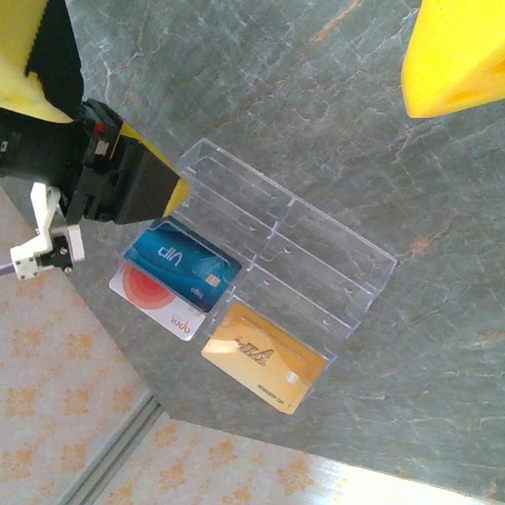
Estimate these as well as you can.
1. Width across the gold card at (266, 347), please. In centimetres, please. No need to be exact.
The gold card at (266, 347) measures 6 centimeters across.
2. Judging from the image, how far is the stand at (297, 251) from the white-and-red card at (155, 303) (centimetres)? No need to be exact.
Between the stand at (297, 251) and the white-and-red card at (155, 303), the distance is 14 centimeters.
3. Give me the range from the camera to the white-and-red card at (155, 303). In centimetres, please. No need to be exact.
The camera sees the white-and-red card at (155, 303) at a depth of 36 centimeters.
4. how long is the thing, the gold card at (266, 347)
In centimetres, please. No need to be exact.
In the real world, the longest dimension of the gold card at (266, 347) is about 9 centimeters.
